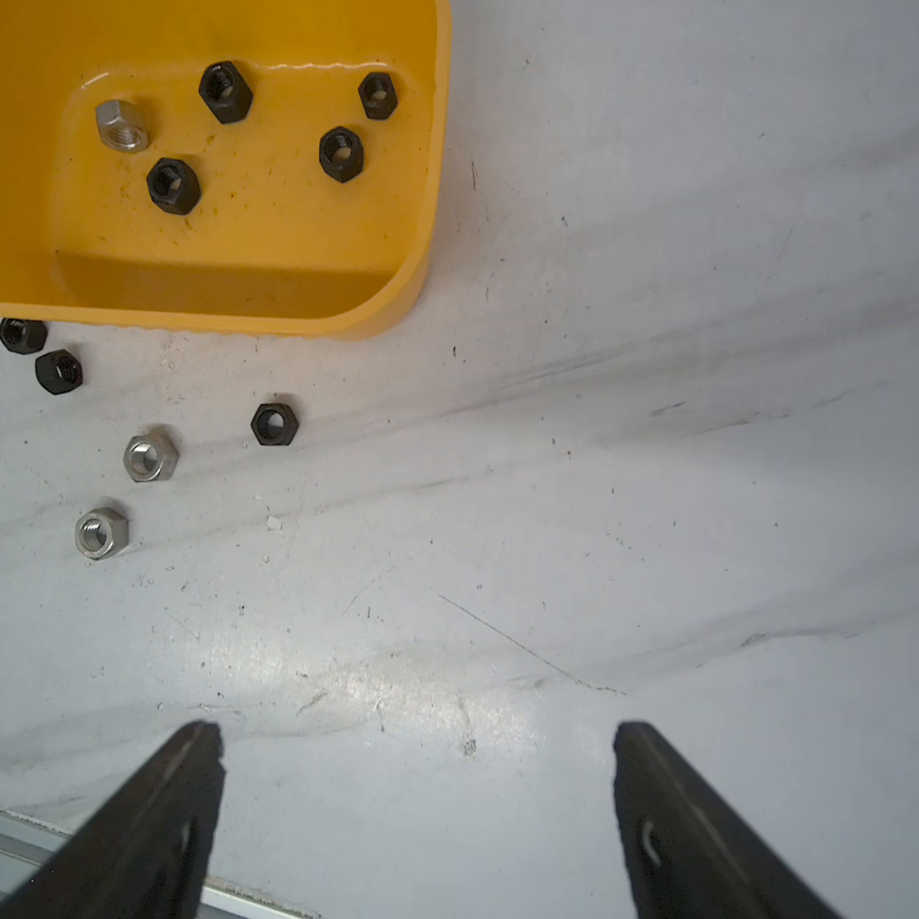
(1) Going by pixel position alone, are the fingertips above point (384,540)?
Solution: No.
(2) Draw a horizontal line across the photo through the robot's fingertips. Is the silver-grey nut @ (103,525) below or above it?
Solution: The silver-grey nut @ (103,525) appears above the robot's fingertips in the photo.
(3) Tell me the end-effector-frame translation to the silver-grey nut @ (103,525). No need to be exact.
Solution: It's 7 inches left, 3 inches down and 7 inches forward in the gripper's frame.
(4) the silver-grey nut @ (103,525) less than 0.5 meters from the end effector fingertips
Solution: Yes
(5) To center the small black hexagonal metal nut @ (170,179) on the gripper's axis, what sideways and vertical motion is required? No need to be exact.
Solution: Shift 6 inches left and 3 inches up.
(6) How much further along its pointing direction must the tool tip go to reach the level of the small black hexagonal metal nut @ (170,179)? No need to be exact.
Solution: Roughly 10 inches.
